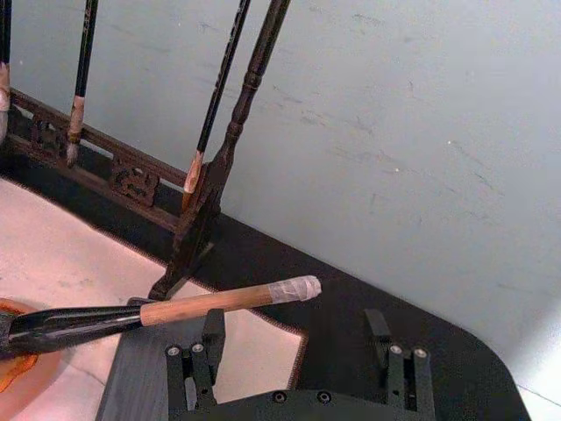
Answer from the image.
Prompt: Who is nearer to the camera, the surface at (489, 231) or the brush handle at (228, 302)?
Response: Going with the brush handle at (228, 302).

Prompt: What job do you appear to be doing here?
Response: I seem to be handling a large brush near a brush stand, perhaps to pick it up or hang it.

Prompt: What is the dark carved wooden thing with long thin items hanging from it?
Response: It is a brush stand with brushes hanging on it.

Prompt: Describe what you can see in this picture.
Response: Your gripper is over a black table with a pale mat, near a large brush with a black and light wood handle and a dark carved wooden stand holding several hanging brushes, with a plain grey-blue wall behind.

